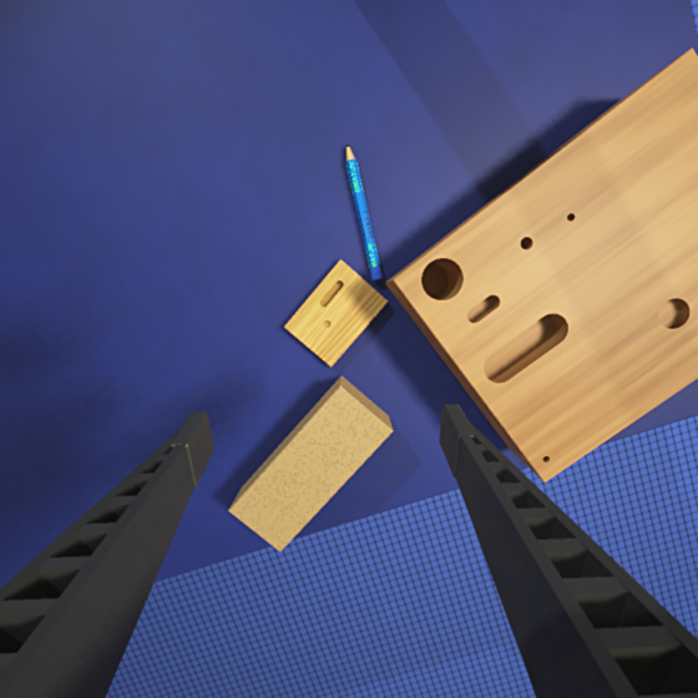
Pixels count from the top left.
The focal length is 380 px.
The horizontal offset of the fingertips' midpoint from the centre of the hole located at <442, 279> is 7.8 cm.
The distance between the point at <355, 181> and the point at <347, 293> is 7.3 cm.
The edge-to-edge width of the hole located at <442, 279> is 2.4 cm.
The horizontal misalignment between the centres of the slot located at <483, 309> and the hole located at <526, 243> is 4.2 cm.
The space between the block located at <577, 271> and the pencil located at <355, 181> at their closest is 0.4 cm.
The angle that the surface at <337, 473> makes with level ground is 0°.
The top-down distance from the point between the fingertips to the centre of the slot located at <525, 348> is 10.9 cm.
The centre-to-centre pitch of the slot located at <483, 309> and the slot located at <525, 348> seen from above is 3.4 cm.
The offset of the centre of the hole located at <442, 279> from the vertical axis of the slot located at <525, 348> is 6.3 cm.
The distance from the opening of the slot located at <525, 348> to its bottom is 1.4 cm.
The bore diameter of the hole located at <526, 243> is 0.7 cm.
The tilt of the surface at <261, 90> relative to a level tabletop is 0°.
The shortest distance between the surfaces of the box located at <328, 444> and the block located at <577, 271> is 5.6 cm.
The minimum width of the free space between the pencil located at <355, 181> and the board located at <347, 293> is 0.4 cm.
